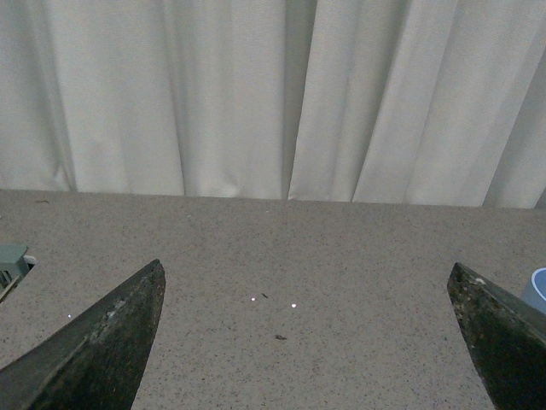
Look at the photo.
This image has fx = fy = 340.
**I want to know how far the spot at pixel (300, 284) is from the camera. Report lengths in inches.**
18.5in.

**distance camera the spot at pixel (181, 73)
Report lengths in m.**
0.532m.

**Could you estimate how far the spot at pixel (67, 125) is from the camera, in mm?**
553mm.

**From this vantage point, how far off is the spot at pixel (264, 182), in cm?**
63.6cm.

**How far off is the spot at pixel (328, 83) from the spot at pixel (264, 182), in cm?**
20.8cm.

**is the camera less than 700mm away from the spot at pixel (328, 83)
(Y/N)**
Y.

